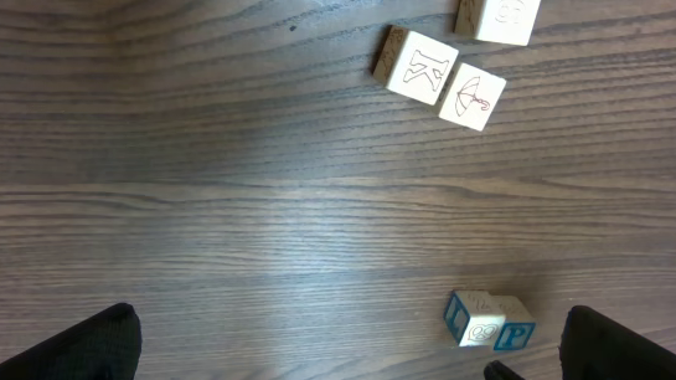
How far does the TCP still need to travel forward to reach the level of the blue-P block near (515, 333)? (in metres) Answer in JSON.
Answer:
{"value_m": 0.154}
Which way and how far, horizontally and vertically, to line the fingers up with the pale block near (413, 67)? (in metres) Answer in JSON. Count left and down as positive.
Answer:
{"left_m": -0.034, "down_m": -0.036}
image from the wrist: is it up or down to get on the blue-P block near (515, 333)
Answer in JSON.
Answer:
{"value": "down"}
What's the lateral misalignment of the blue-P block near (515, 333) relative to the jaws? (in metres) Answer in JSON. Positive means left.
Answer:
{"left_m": -0.130}
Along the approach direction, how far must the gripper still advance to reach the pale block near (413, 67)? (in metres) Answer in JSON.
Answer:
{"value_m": 0.134}
